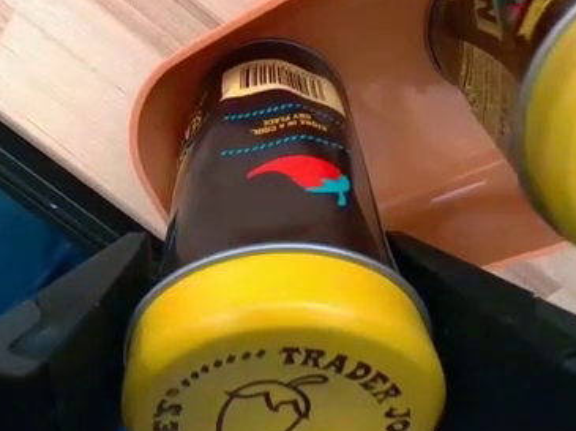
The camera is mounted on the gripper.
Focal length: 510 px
Hey, is the orange tray at pixel (387, 146) within 9 in of your fingertips right now? Answer yes or no. Answer: Yes.
whats the distance to the yellow-lidded jar at pixel (280, 307) from the gripper fingers Answer: 1.6 in.
